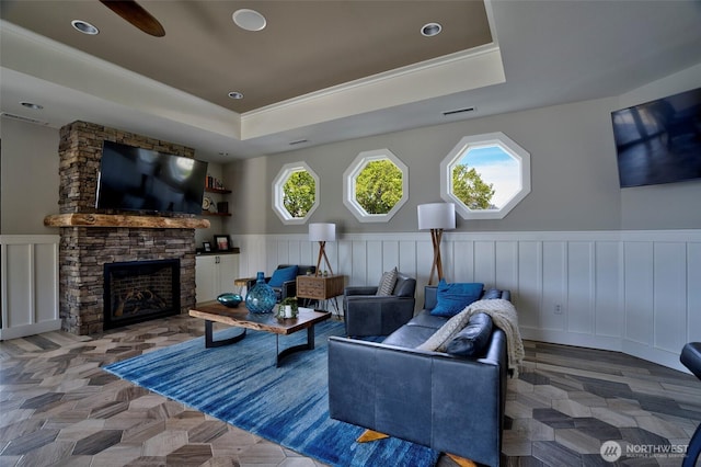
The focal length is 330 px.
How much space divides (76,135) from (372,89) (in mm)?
3718

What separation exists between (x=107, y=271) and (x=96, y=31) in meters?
2.89

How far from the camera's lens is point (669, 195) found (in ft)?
10.1

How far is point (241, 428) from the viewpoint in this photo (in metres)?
2.11

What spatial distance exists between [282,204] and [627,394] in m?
5.05

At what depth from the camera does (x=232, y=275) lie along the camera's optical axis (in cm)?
627

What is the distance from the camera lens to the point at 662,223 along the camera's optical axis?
3.13 m

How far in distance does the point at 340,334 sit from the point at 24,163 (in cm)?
445

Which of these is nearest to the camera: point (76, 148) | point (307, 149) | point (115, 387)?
point (115, 387)

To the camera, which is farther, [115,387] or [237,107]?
[237,107]

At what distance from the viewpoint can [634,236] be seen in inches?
130

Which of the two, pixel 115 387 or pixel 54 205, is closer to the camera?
pixel 115 387

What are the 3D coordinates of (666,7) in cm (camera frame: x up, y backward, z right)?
(147, -212, 206)

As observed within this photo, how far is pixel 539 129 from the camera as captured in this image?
3.77m

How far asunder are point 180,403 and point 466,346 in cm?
212

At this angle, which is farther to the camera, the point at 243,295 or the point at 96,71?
the point at 243,295

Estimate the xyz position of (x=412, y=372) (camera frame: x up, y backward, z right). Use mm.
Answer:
(-729, -1717, 326)

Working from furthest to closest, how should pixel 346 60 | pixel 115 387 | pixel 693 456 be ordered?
1. pixel 346 60
2. pixel 115 387
3. pixel 693 456

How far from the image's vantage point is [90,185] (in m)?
4.15

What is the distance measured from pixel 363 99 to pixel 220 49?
62.5 inches

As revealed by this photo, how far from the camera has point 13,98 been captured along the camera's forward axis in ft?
11.1

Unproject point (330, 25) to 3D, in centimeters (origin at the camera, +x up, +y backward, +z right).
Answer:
(177, -278, -17)

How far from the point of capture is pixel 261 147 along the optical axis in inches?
211
